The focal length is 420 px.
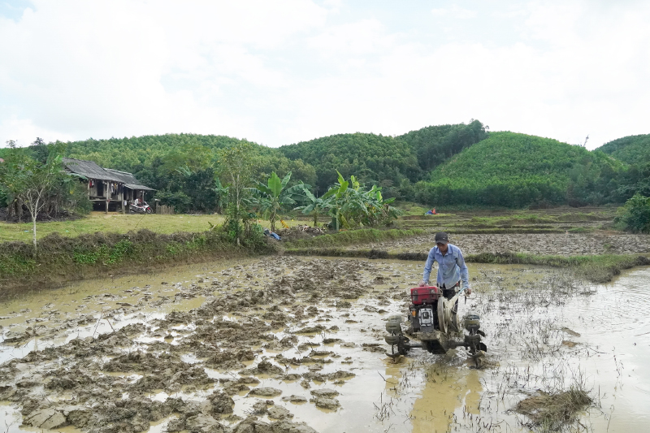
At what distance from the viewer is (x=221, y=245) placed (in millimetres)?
17094

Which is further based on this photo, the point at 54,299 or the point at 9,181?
the point at 9,181

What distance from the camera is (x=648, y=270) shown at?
1355cm

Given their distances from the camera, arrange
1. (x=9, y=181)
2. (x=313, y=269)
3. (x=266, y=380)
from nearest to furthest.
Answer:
(x=266, y=380)
(x=9, y=181)
(x=313, y=269)

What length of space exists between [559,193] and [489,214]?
916 centimetres

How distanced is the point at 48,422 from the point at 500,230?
28.2 m

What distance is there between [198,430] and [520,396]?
11.1 ft

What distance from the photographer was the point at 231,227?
1778cm

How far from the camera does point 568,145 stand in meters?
66.8

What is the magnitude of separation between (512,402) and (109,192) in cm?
3077

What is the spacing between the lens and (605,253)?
15625 millimetres

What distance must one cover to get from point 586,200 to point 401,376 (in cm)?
4662

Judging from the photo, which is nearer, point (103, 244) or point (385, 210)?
point (103, 244)

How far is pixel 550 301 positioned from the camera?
30.0ft

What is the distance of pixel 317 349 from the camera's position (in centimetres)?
632

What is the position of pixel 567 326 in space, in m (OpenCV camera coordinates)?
(4.19, 1.91, 7.33)

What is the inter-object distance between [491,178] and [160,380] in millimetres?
60390

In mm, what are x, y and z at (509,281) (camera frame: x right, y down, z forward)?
(5108, 1796, 11727)

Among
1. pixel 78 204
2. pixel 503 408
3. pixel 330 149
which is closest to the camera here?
pixel 503 408

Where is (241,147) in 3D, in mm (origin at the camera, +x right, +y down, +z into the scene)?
(-3398, -2818, 17312)

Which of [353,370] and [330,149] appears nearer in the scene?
[353,370]

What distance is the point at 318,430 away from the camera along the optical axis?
402cm

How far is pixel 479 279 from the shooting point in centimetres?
1227
